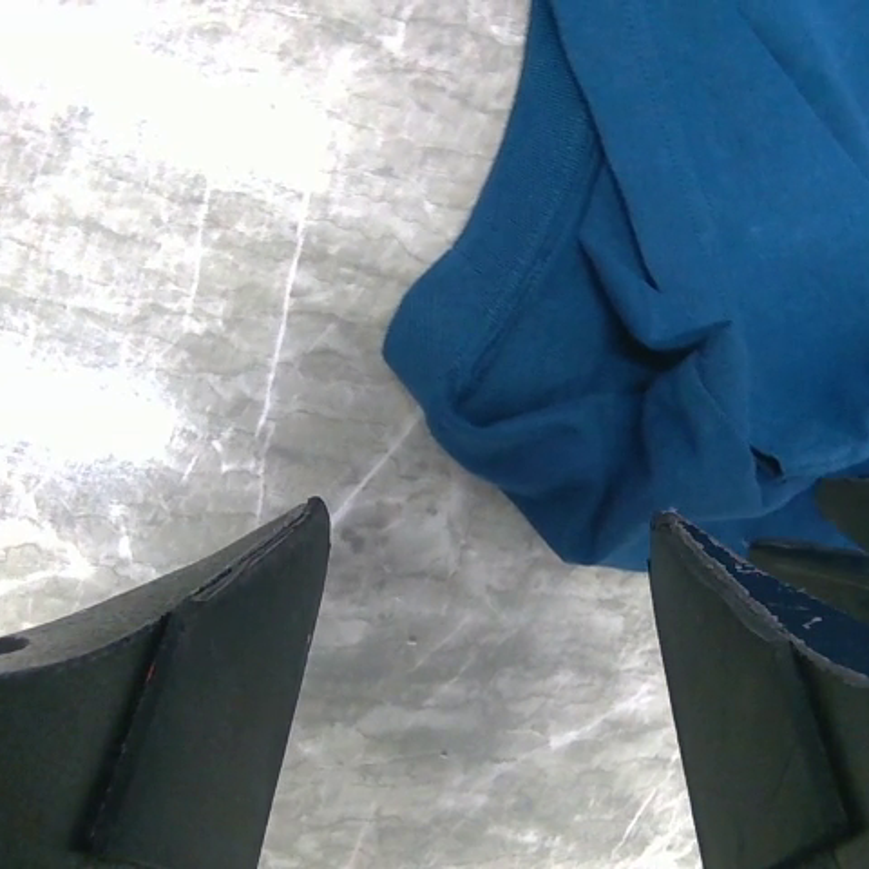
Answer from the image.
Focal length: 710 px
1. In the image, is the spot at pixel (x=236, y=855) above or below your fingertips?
Below
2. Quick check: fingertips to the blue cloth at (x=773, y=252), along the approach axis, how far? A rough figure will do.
100 millimeters
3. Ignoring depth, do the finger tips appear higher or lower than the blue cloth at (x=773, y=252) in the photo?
Lower
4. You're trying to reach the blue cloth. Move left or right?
Right
